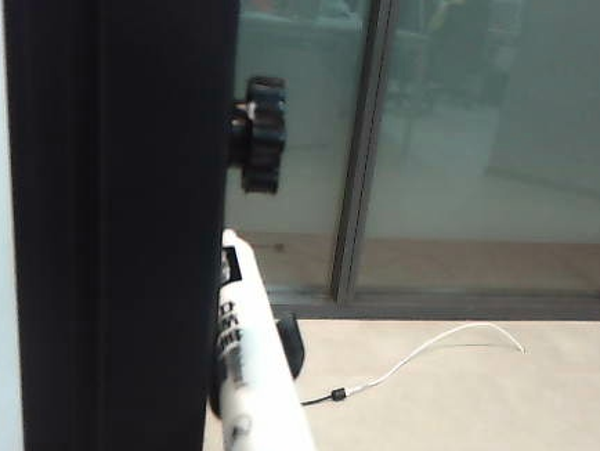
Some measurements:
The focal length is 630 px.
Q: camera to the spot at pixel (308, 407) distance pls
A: 1.51m
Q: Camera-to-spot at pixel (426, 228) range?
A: 1.82m
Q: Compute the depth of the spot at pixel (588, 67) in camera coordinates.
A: 1.70m
